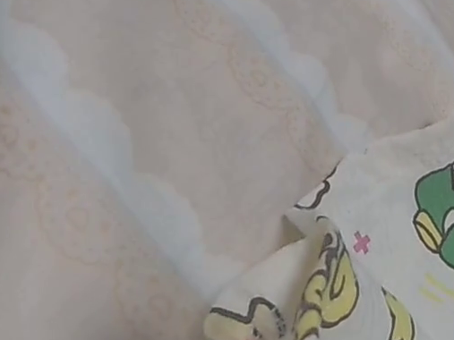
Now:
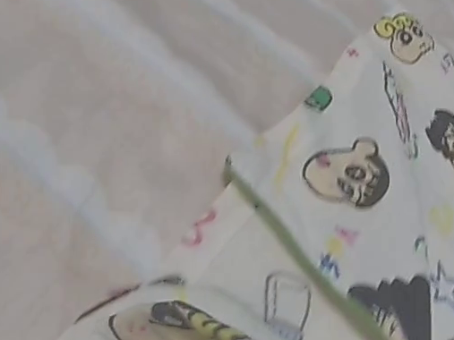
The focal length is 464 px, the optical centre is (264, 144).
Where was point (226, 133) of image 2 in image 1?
[437, 61]
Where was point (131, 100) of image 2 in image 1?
[353, 6]
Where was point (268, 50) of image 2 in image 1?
out of view
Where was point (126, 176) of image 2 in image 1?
[354, 79]
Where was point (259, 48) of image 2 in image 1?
out of view
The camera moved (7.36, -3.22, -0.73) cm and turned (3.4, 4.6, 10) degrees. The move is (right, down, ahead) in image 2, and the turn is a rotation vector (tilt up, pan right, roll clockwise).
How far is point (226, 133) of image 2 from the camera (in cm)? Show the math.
Same point in image 1: (437, 61)
Lens distortion: too large to triangulate
Depth by eye ≈ 21.7 cm
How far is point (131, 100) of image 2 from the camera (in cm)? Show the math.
Same point in image 1: (353, 6)
Lens distortion: small
With the camera's turn undone = (353, 6) rotated by (-3.4, -4.6, -10) degrees = (292, 27)
Disparity in x = 292 - 131 = 161 px
Pixels from centre = 292 - 264 = 28 px
Depth = (focal length * move right - pixels from centre * move ahead) / disparity = (464 * 7.36 - 28 * (-0.73)) / 161 = (3415.04 - (-20.44)) / 161 = 3435.48 / 161 = 21.3 cm
